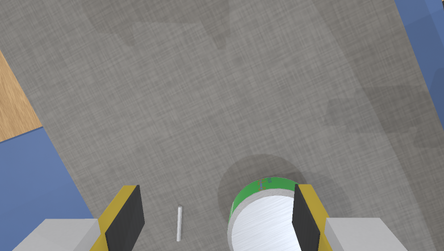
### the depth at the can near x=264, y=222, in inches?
7.8 in.

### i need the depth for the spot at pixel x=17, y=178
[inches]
10.3 in.

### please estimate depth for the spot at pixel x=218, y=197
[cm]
23.8 cm.

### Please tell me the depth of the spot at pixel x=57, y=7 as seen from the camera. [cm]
22.8 cm.

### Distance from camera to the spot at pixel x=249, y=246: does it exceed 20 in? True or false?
False.

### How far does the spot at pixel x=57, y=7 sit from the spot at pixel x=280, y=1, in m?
0.202 m.

